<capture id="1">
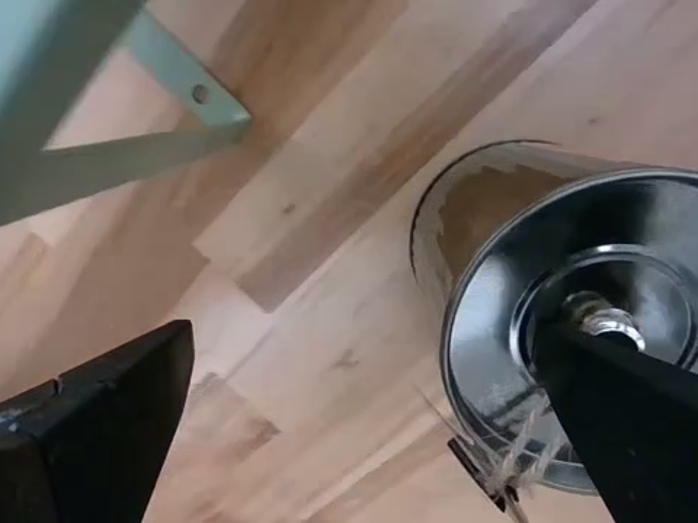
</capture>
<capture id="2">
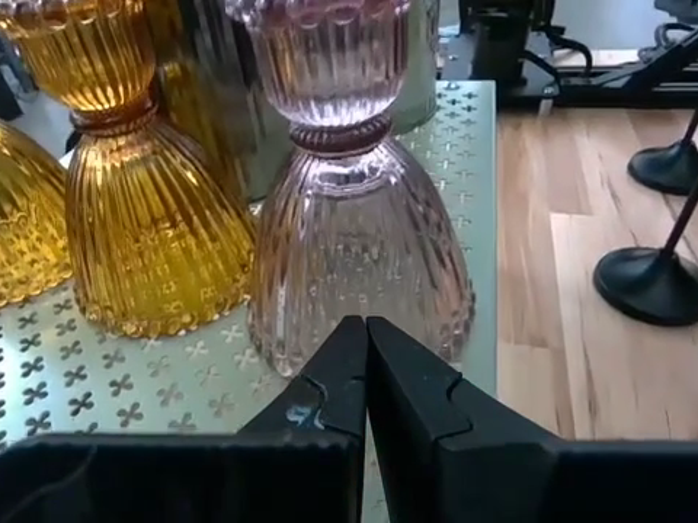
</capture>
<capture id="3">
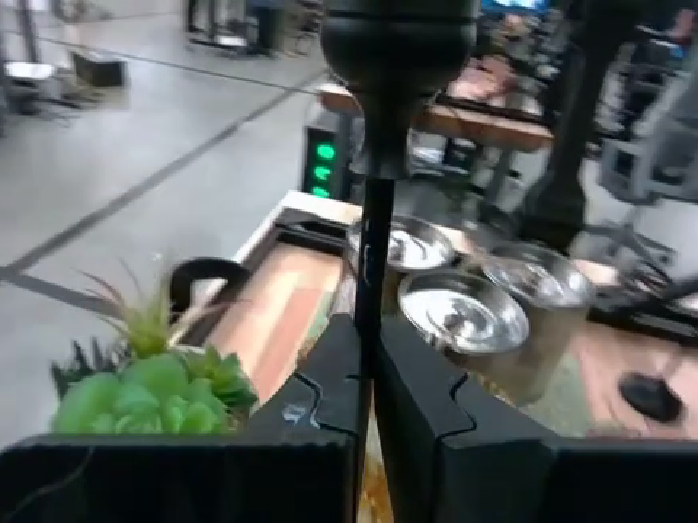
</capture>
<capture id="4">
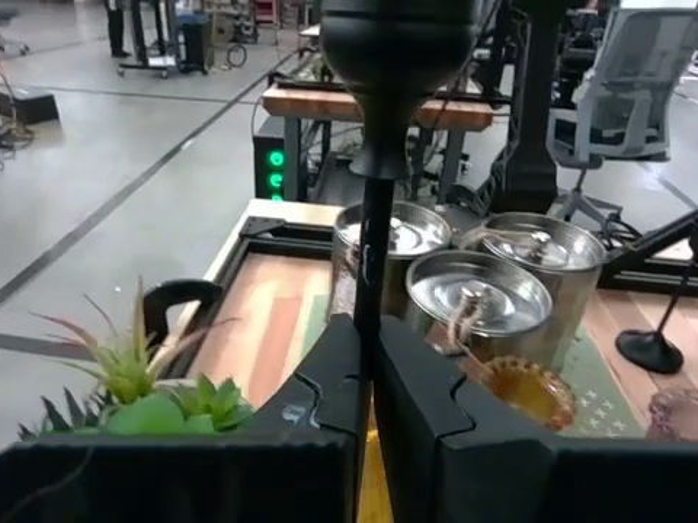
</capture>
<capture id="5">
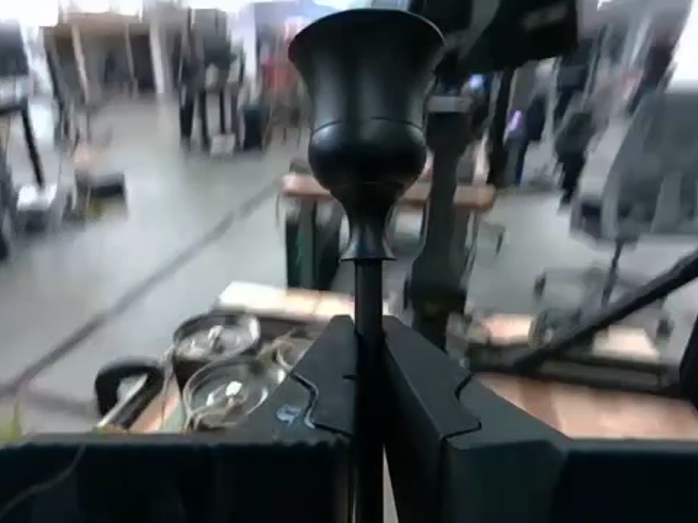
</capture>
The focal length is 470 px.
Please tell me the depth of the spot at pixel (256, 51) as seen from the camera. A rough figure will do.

Depth: 5442 millimetres.

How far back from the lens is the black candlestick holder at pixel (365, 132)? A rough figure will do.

Its depth is about 93 millimetres.

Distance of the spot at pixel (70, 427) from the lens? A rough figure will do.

1717 millimetres from the camera.

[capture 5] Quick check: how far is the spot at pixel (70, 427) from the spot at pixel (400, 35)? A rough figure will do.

The distance is about 2061 millimetres.

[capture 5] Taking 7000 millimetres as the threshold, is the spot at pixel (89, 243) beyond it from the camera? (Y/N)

N

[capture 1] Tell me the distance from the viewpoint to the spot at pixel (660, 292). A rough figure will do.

About 103 millimetres.

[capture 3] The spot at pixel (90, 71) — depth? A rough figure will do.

The camera is 3834 millimetres from the spot at pixel (90, 71).

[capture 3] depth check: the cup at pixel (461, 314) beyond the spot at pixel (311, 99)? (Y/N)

N

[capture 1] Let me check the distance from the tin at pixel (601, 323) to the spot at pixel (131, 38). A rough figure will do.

About 180 millimetres, straight-line.

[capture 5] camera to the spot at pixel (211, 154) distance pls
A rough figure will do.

Around 5907 millimetres.

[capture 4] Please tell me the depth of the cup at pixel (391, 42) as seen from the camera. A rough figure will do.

Around 81 millimetres.

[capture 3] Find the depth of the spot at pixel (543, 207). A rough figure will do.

Roughly 628 millimetres.

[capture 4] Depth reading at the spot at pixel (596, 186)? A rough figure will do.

Depth: 3227 millimetres.

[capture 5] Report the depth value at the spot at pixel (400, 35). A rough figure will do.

The spot at pixel (400, 35) sits about 92 millimetres away.

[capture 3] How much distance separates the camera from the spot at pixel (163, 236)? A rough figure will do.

Maybe 2238 millimetres.

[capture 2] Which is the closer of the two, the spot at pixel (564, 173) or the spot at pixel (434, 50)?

The spot at pixel (434, 50).

